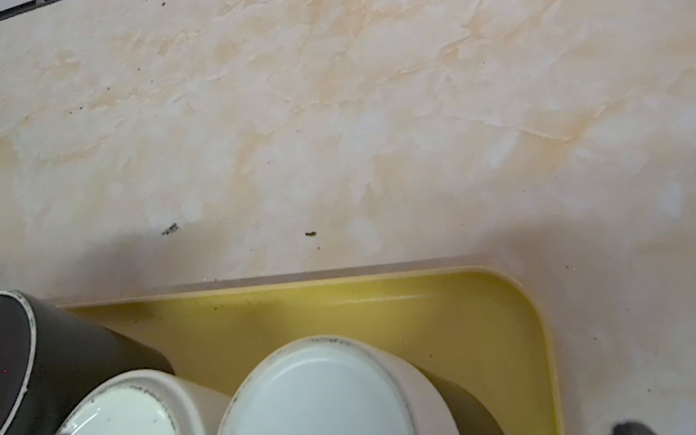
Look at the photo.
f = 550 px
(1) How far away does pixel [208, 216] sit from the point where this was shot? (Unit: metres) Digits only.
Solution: 0.365
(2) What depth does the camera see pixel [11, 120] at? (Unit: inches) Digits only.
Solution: 20.2
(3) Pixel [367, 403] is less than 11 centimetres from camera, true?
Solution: no
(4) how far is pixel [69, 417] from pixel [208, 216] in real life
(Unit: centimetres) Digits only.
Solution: 15.3
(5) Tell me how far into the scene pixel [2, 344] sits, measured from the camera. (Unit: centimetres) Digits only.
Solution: 24.4
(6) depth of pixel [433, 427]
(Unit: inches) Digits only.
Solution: 6.4
